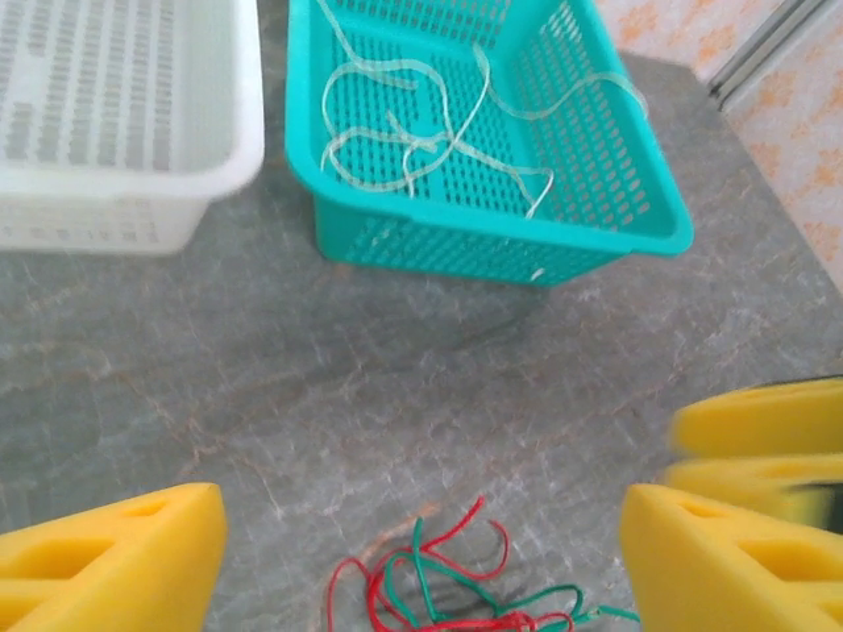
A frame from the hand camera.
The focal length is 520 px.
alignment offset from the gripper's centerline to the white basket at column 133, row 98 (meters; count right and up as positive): -0.203, 0.054
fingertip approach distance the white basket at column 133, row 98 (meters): 0.318
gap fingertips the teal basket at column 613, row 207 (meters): 0.345
